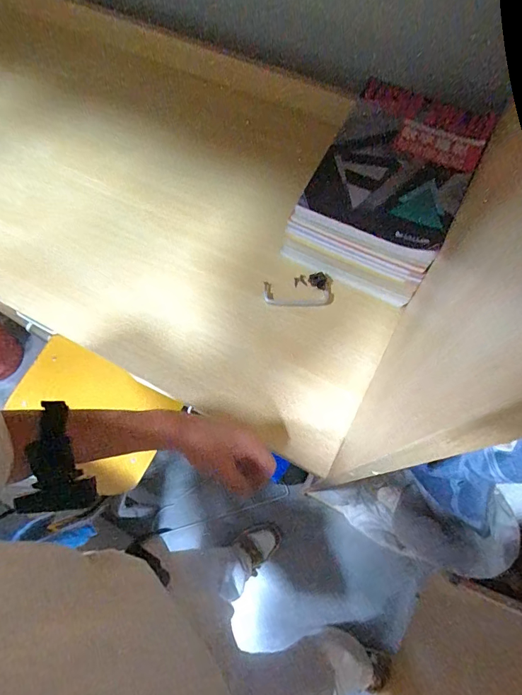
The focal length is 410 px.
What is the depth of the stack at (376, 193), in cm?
64.2
